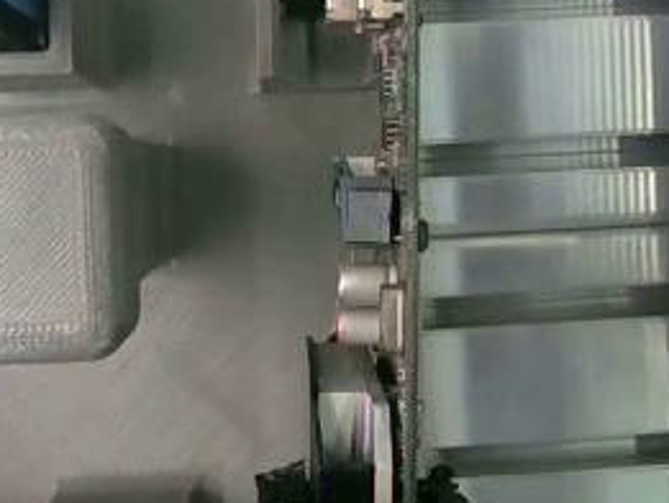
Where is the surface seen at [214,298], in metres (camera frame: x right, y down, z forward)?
(-0.031, 0.012, 0.257)

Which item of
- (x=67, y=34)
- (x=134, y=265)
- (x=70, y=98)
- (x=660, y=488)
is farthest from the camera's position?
(x=660, y=488)

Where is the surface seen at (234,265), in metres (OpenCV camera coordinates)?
(-0.025, 0.003, 0.257)

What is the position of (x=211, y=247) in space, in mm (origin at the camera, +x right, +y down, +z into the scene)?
(-31, -1, 256)

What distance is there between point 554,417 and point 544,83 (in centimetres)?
8.8

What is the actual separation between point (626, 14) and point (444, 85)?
0.051 m

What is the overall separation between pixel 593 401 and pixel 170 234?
11.9 centimetres

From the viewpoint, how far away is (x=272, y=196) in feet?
0.839

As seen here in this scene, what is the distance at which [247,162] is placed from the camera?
0.255m

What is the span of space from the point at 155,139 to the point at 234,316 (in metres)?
0.049

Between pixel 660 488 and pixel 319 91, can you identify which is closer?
pixel 319 91

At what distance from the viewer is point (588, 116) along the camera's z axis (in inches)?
10.40

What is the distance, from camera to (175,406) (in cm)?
25.9

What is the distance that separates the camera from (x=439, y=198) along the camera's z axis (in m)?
0.265

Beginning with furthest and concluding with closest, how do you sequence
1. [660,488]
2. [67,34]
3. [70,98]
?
[660,488]
[70,98]
[67,34]

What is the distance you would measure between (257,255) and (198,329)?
0.024m

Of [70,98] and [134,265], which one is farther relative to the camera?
[70,98]

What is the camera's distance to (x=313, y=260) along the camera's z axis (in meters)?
0.258

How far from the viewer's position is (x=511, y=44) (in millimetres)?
262

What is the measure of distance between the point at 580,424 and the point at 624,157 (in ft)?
0.234

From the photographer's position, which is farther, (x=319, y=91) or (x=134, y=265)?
(x=319, y=91)

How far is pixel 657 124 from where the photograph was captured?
265 millimetres

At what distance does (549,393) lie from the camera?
270 millimetres
